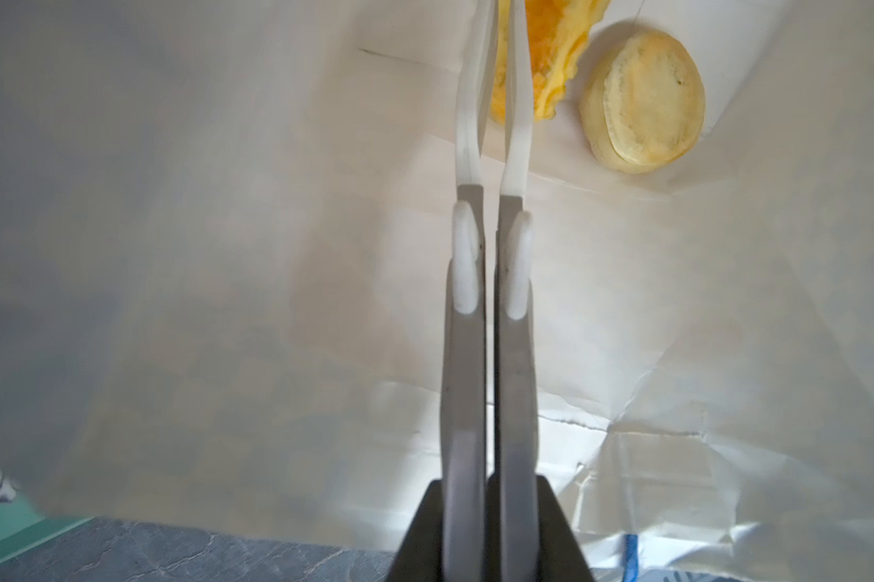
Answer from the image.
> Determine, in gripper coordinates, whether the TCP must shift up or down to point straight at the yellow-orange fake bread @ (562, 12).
up
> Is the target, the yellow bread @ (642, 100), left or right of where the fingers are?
right
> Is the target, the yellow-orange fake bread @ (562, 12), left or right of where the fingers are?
right
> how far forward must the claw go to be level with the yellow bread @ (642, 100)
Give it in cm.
19.4 centimetres
